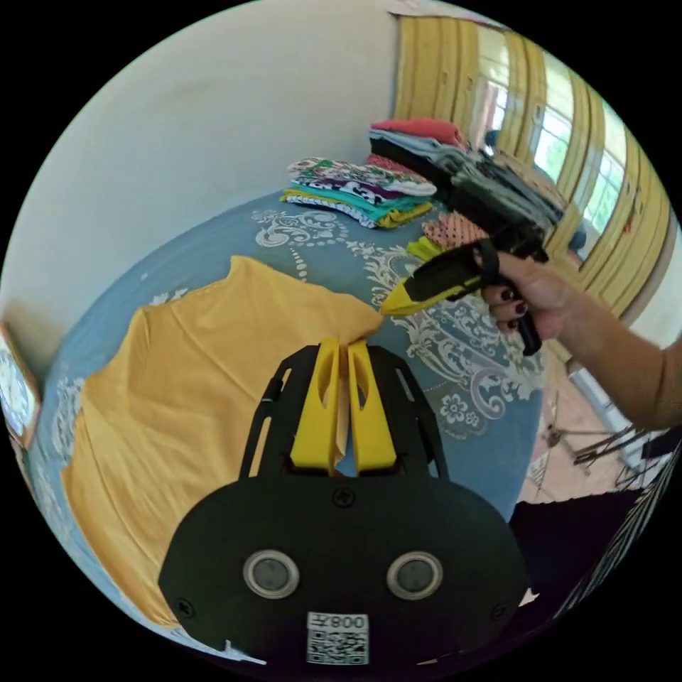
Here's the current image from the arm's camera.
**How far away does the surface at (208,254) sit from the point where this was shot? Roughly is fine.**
roughly 17 in

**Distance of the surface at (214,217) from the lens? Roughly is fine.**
roughly 22 in

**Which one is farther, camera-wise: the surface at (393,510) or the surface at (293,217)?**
the surface at (293,217)

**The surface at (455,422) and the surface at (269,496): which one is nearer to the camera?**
the surface at (269,496)

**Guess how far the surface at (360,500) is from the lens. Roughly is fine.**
roughly 2 in

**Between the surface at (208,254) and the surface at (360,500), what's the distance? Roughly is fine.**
roughly 24 in

